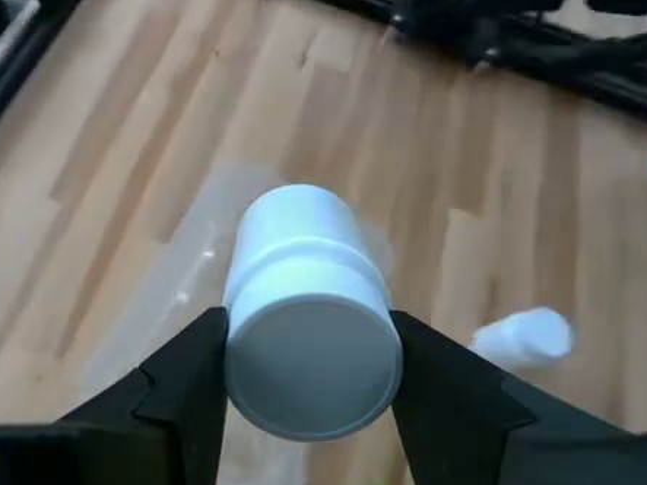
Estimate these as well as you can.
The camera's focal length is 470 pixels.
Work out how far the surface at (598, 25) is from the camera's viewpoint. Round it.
I'd say 64 centimeters.

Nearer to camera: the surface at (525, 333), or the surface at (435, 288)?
Pretty sure it's the surface at (525, 333).

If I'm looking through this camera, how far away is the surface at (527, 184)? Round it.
Roughly 51 centimeters from the viewpoint.

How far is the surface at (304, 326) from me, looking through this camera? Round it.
9 centimeters from the camera.

